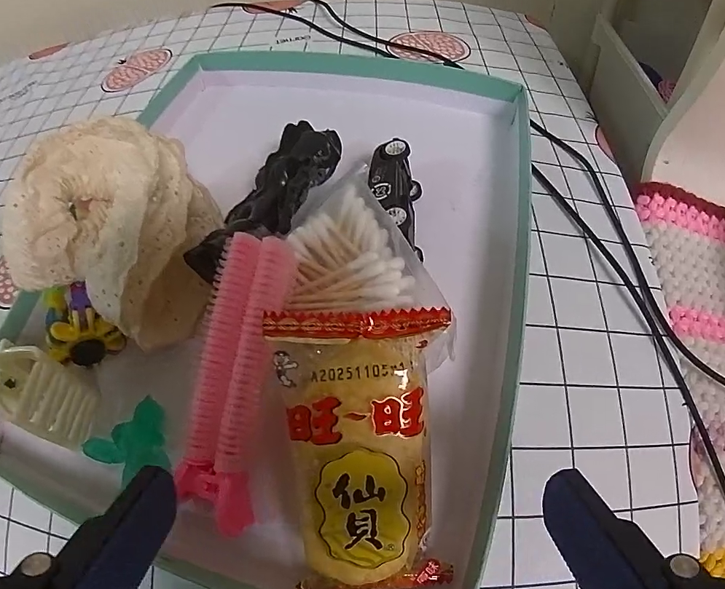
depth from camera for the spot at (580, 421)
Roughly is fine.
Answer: 18cm
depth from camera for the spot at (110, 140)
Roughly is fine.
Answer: 16cm
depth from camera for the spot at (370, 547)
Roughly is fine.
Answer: 12cm
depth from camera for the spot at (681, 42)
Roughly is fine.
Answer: 32cm
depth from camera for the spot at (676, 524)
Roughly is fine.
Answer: 15cm
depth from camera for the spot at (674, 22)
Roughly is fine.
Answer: 31cm
